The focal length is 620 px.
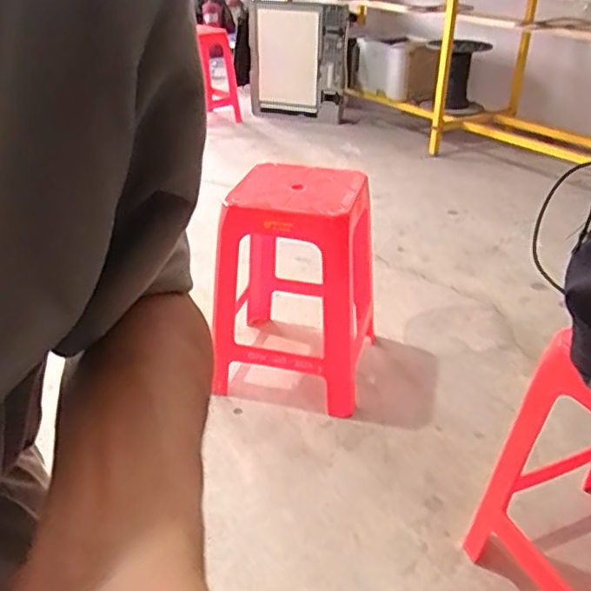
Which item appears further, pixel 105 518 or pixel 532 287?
pixel 532 287

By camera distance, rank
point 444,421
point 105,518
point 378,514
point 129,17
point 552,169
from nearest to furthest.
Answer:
point 105,518, point 129,17, point 378,514, point 444,421, point 552,169

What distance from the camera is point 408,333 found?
1.618 metres

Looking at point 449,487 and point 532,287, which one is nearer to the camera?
point 449,487

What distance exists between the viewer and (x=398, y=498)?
1.141 meters

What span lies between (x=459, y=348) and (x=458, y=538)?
563 millimetres

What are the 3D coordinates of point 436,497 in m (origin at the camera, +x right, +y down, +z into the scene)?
(0.264, 0.377, 1.160)

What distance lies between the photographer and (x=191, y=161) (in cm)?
24.6

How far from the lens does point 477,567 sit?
1015 mm

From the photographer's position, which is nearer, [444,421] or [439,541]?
[439,541]

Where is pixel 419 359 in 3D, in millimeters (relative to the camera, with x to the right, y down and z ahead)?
(296, 153, 1487)

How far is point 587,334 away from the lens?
2.139 feet

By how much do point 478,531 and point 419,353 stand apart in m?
0.553

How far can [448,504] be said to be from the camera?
1.144m

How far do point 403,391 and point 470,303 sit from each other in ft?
1.506

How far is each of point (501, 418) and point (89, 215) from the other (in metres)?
1.237

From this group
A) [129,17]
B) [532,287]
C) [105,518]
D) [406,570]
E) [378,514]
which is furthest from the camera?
[532,287]

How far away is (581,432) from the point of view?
1.243 metres

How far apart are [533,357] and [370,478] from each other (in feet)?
1.933

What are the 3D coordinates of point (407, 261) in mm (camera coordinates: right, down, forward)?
(360, -111, 2002)

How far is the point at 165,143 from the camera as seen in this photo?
0.244 meters

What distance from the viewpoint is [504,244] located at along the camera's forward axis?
6.555 ft

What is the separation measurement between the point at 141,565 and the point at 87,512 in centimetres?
3.7
